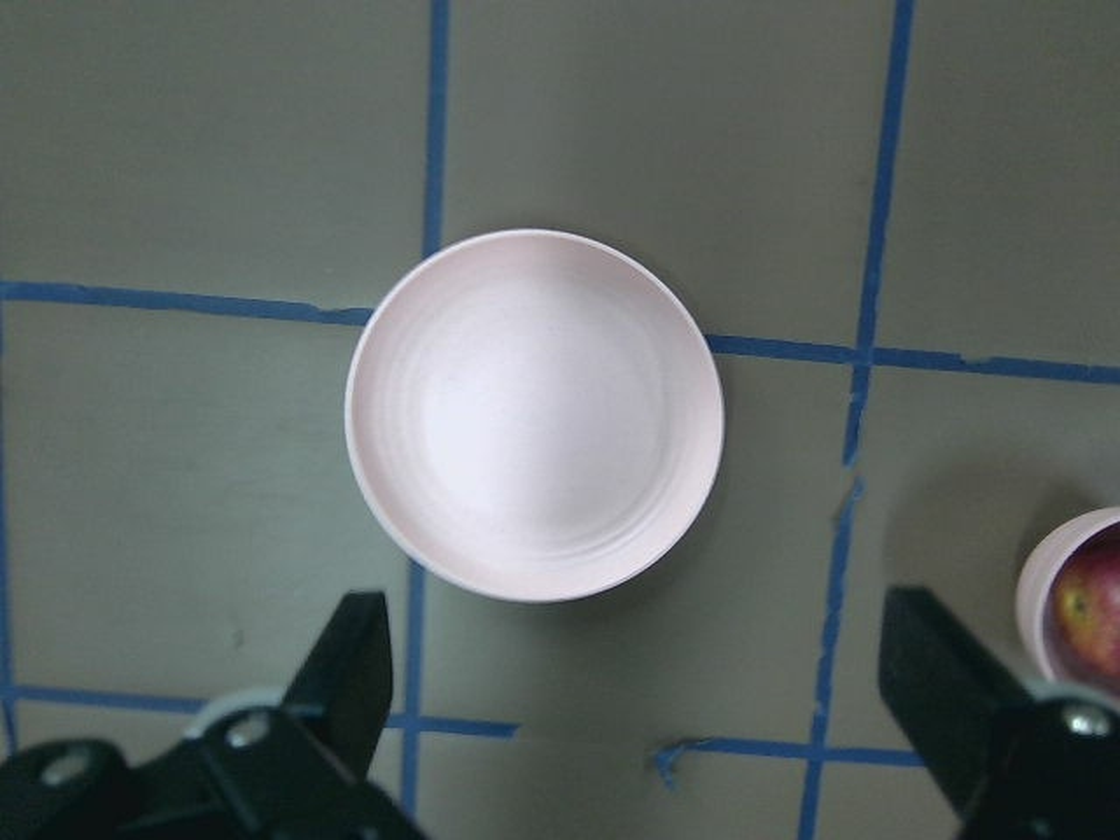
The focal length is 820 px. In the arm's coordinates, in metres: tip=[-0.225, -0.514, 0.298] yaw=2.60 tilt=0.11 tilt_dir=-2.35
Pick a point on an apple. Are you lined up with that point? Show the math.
Apple: at (1087, 587)
Where the gripper would land: (594, 432)
Error right in the picture ≈ 0.254 m
Error up in the picture ≈ -0.082 m
Picture right, in the arm's axes = (cos(yaw), sin(yaw)) = (cos(2.60), sin(2.60)) = (-0.857, 0.516)
Picture up, in the arm's axes = (-sin(yaw), cos(yaw)) = (-0.516, -0.857)
Move = error right · picture right + error up · picture up = 0.254 · (-0.857, 0.516) + (-0.082) · (-0.516, -0.857) = (-0.175, 0.201) m
Target = tip + move = (-0.225, -0.514) + (-0.175, 0.201) = (-0.400, -0.313) m
Length of the move = √((-0.175)² + 0.201²) = 0.267 m
Lined up (within 0.02 m)? 0.267 ≥ 0.02, so no
